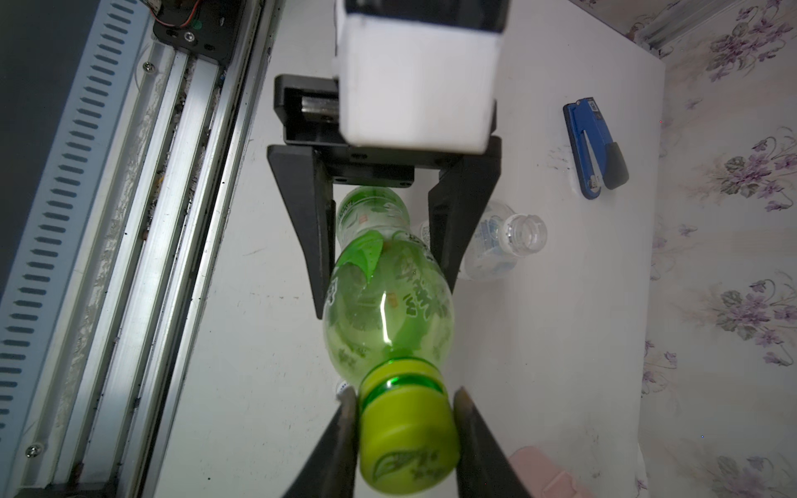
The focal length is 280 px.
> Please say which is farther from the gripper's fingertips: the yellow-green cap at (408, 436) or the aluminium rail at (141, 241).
aluminium rail
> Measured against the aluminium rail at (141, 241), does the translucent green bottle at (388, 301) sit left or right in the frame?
right
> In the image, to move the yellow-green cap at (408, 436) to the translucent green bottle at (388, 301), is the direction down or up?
up
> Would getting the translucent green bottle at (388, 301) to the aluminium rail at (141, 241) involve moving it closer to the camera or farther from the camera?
farther
